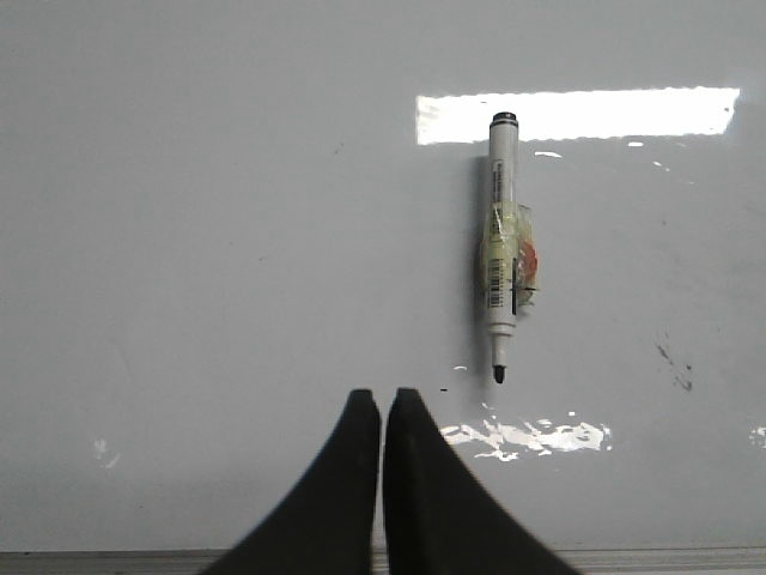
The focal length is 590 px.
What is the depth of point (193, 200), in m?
0.308
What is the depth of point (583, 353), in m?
0.289
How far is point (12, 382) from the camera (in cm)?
27.3
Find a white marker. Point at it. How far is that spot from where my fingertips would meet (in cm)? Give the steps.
Where the fingertips would meet: pixel (381, 431), depth ~ 11.6 cm
White marker: pixel (500, 240), depth ~ 28.1 cm
Forward = object depth - fingertip depth = 28.1 - 11.6 = 16.5 cm
Right of the fingertips ~ 5.6 cm
Down from the fingertips ~ -4.4 cm
Total distance = sqrt(forward**2 + right**2 + down**2) = sqrt(16.5**2 + 5.6**2 + (-4.4)**2) = 18.0 cm
